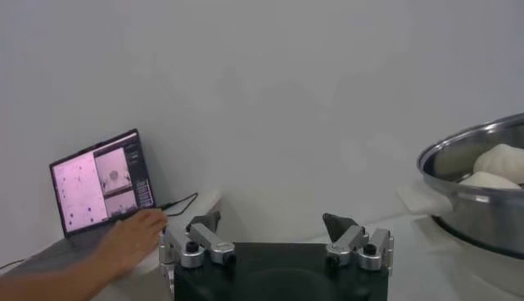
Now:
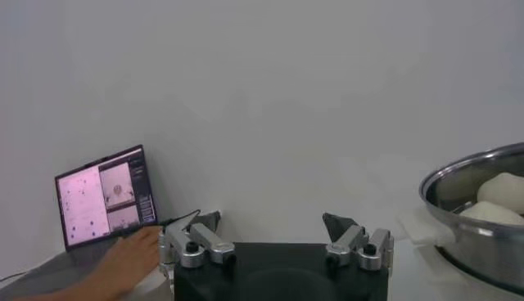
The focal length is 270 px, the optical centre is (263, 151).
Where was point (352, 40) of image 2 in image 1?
[348, 15]
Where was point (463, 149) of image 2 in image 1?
[460, 125]
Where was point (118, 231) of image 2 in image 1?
[116, 216]
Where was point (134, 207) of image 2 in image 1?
[131, 192]
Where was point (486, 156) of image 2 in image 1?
[485, 128]
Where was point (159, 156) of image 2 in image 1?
[154, 140]
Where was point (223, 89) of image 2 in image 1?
[217, 70]
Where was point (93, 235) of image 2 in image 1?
[92, 221]
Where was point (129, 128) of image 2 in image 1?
[123, 113]
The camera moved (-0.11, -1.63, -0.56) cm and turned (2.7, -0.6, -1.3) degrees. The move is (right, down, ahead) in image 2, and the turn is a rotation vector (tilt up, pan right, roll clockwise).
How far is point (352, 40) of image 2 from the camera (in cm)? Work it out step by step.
Match in image 1: (348, 15)
Lens distortion: small
Without the rotation = (348, 15) rotated by (-2.7, 0.6, 1.3) degrees = (352, 32)
Parallax in y = 32 − 40 = -8 px, too small to triangulate
Depth by eye ≈ 64.3 cm
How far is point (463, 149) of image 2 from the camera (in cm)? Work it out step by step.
Match in image 1: (460, 125)
Lens distortion: small
Without the rotation = (460, 125) rotated by (-2.7, 0.6, 1.3) degrees = (464, 142)
Parallax in y = 142 − 149 = -7 px, too small to triangulate
Depth by eye ≈ 61.7 cm
